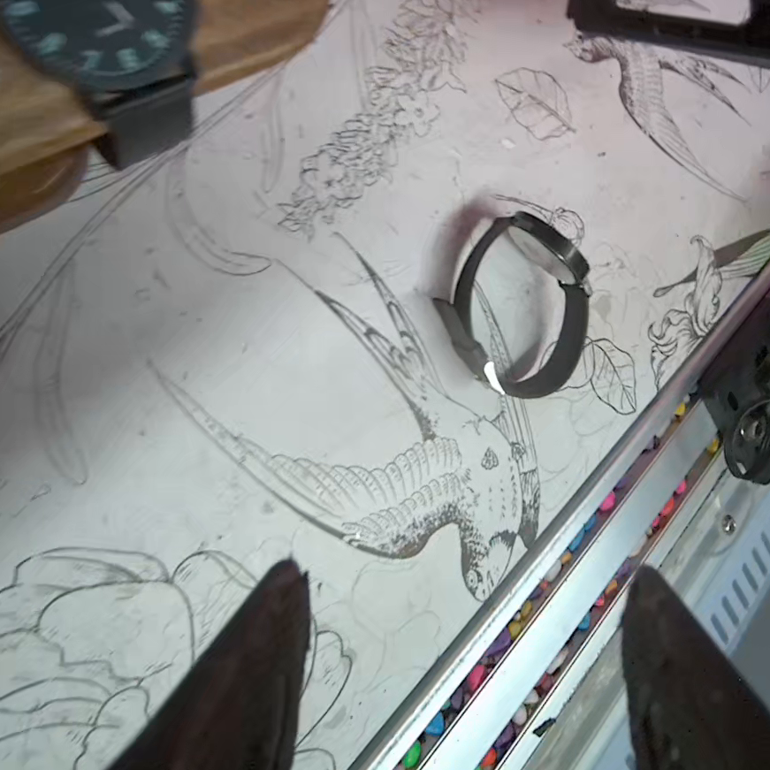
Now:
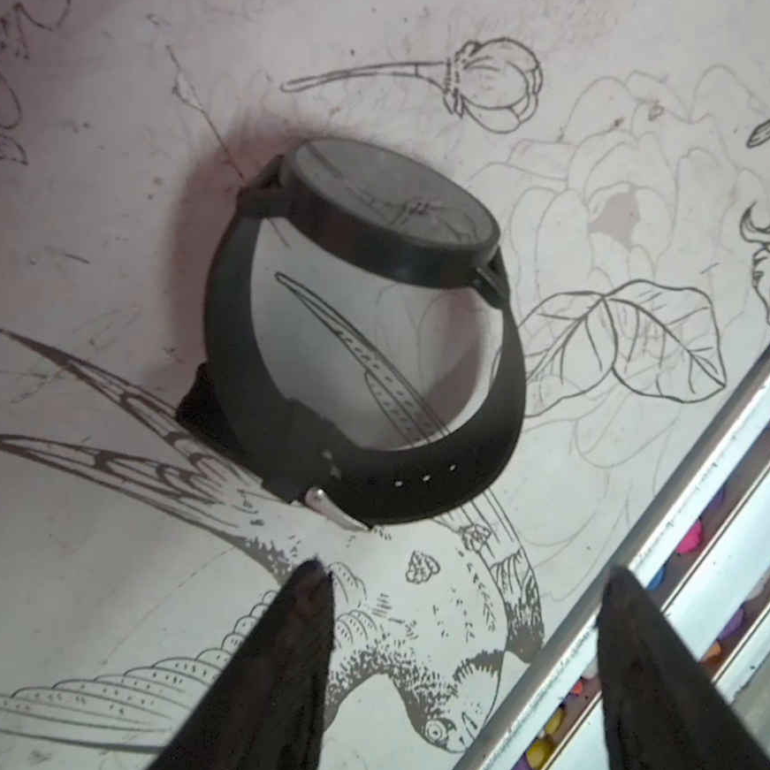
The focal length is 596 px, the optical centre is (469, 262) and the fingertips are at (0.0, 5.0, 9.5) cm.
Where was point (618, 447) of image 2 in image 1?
[587, 425]
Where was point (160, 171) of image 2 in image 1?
[439, 208]
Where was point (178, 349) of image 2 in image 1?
[420, 289]
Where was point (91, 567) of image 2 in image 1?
[340, 392]
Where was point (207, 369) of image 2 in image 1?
[455, 292]
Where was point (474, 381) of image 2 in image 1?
[536, 357]
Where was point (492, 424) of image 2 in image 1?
[556, 368]
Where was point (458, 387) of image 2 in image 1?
[528, 360]
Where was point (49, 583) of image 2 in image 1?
[318, 393]
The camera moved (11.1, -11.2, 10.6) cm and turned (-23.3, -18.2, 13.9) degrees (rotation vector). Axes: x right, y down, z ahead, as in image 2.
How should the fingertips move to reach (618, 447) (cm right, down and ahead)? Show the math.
Same point in image 1: (587, 425)
Lens distortion: small
With the camera's turn undone = (587, 425) rotated by (23.3, 18.2, -13.9) degrees = (812, 121)
Parallax in y = 121 - 447 = -326 px
Pixels from centre = 121 - 262 = -141 px
Depth = (focal length × move down - pixels from centre × move ahead) / parallax = (596 × (-11.2) - (-141) × 10.6) / (-326) = (-6675.2 - (-1494.6)) / (-326) = -5180.6 / (-326) = 15.9 cm
Right of the camera ≈ 4.0 cm
Down from the camera ≈ 4.7 cm
Offset = (right, down, depth) - fingertips = (4.0, 4.7, 15.9) - (0.0, 5.0, 9.5) = (4.0, -0.3, 6.4) cm
Between the fingers? no
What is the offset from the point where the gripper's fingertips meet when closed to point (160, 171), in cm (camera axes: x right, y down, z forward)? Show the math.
Same point in image 1: (439, 208)
Lens distortion: small
With the camera's turn undone = (439, 208) rotated by (23.3, 18.2, -13.9) degrees = (594, -82)
Parallax in x = 594 - 160 = 434 px
Pixels from centre = 594 - 469 = 125 px
Depth = (focal length × move right - pixels from centre × move ahead) / parallax = (596 × 11.1 - 125 × 10.6) / 434 = (6615.6 - 1325) / 434 = 5290.6 / 434 = 12.2 cm
Right of the camera ≈ -6.3 cm
Down from the camera ≈ -1.7 cm
Offset = (right, down, depth) - fingertips = (-6.3, -1.7, 12.2) - (0.0, 5.0, 9.5) = (-6.3, -6.7, 2.7) cm
Between the fingers? no
